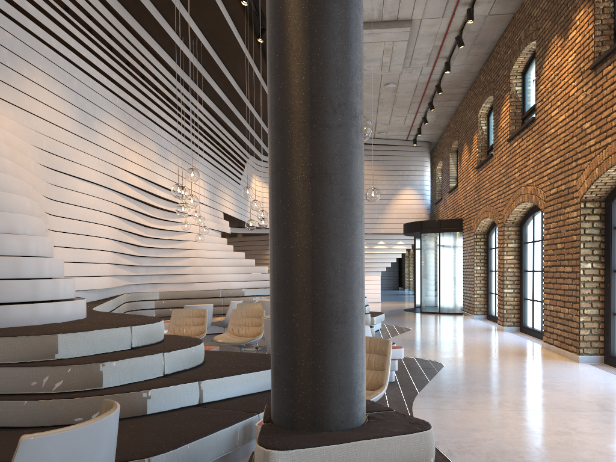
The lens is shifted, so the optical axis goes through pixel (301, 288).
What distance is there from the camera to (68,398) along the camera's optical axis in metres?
3.21

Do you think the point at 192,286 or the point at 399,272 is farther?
the point at 399,272

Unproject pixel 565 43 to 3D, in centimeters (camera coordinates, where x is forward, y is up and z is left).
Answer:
(768, 355, -381)

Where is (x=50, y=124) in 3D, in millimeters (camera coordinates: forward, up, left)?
(6162, 1907, 2923)

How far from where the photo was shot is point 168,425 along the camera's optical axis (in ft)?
10.5

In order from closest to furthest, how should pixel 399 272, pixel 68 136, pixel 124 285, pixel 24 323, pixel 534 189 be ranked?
pixel 24 323 < pixel 68 136 < pixel 534 189 < pixel 124 285 < pixel 399 272

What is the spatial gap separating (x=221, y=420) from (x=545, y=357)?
6.02m

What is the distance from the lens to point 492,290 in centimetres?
1340

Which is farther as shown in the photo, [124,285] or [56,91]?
[124,285]

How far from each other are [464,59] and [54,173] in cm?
976

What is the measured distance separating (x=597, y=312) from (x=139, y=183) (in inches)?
282

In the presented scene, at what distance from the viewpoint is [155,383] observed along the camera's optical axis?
11.7 ft

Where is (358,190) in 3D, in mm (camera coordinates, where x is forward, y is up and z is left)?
(1992, 366, -214)

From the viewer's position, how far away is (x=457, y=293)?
50.4 feet

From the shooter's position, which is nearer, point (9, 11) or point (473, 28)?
point (9, 11)

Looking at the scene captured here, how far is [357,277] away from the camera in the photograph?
78.4 inches

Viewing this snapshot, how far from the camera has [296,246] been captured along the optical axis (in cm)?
193

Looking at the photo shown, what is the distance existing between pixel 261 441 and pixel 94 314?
146 inches

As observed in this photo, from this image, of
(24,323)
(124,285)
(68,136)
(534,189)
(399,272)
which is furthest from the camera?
(399,272)

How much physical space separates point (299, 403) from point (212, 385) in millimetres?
1912

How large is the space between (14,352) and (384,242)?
60.5ft

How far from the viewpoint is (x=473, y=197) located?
13.8 metres

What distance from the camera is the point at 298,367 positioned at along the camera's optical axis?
1.95 m
